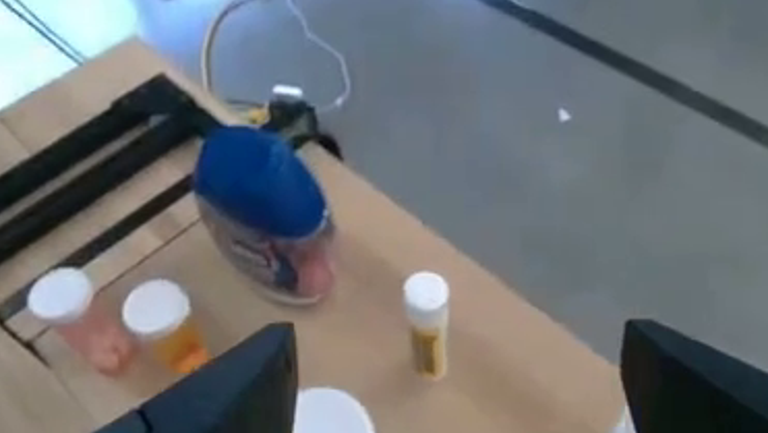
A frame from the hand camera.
Q1. Would pulling the pink bottle at [58, 301] toward the blue-lidded jar at [261, 201] mean dragging it to the right in the image?
A1. yes

Q2. If each object's y is its pixel distance from the top edge of the image, which is nearer zero, the blue-lidded jar at [261, 201] or the pink bottle at [58, 301]?
A2. the blue-lidded jar

Q3. Which of the gripper's sides, left or right, faces the pink bottle at [58, 301] from the wrist camera's view?
A3. left

Q4. Scanning the image from right to left, would you reach the blue-lidded jar at [261, 201] before or after the gripper?
A4. after

